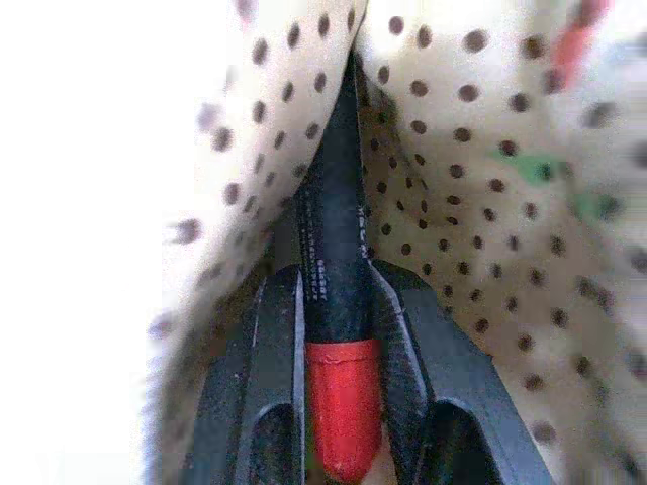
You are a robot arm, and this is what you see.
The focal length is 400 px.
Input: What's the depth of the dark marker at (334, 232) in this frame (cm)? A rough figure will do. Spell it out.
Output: nine centimetres
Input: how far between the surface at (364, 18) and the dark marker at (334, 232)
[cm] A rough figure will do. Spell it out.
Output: five centimetres
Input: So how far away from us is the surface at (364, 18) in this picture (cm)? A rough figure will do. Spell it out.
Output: eight centimetres
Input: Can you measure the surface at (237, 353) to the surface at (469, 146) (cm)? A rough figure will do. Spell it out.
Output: six centimetres
